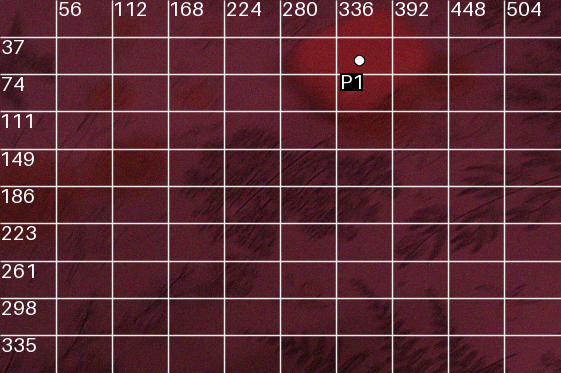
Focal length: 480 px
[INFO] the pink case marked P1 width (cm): 5.9
